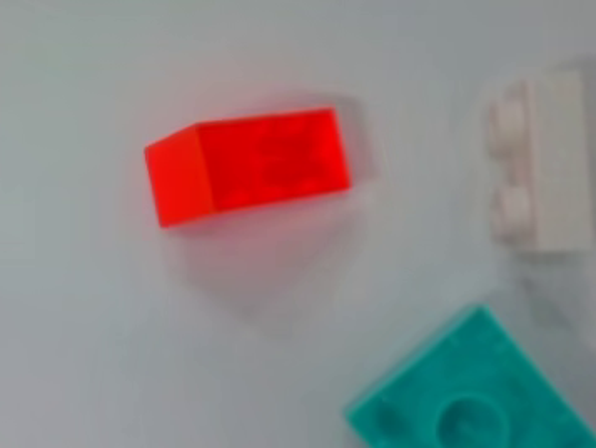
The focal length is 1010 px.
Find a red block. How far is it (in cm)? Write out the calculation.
Position in the image: (247, 168)
Edge pixels: (151, 182), (342, 143)
Apparent size = sqrt((342 - 151)**2 + (182 - 143)**2) = 195 px
Real size ~ 3.6 cm
Distance from the camera = focal length * real size / apparent size = 1010 * 3.6 / 195 = 18.6 cm
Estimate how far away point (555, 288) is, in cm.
18.7
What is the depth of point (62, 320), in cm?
19.1
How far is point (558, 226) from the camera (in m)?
0.179
